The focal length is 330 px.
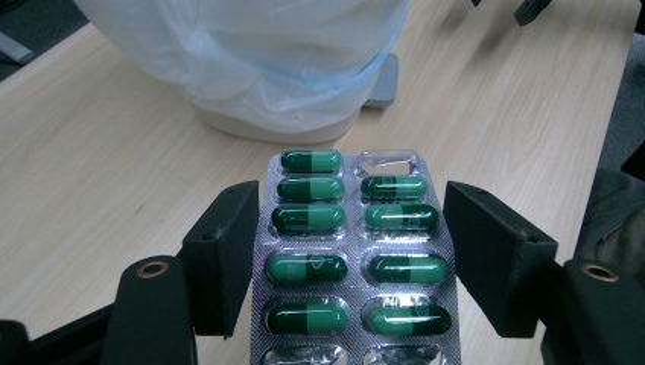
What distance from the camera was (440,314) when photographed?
0.251 ft

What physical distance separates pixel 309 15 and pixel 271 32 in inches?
0.90

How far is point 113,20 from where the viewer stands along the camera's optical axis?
0.593 feet

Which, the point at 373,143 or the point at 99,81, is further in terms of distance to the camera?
the point at 99,81

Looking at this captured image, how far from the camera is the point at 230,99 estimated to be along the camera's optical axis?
0.22m

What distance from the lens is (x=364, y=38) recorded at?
217 millimetres

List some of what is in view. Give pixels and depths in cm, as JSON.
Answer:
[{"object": "blister pack", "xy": [353, 259], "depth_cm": 8.0}]

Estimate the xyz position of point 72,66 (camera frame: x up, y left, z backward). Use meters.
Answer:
(0.138, 0.297, -0.388)

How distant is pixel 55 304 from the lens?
259 millimetres

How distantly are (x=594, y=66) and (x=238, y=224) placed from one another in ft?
1.54

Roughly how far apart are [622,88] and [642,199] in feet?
3.81

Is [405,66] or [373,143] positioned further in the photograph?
[405,66]

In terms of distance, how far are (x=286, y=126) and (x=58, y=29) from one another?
174.9 centimetres

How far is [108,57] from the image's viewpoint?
0.39 meters

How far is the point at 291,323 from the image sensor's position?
7.4cm

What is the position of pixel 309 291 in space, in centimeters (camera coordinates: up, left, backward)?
(-2.6, 0.3, -7.8)

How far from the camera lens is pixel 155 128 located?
1.118ft

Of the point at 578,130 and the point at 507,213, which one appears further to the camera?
the point at 578,130
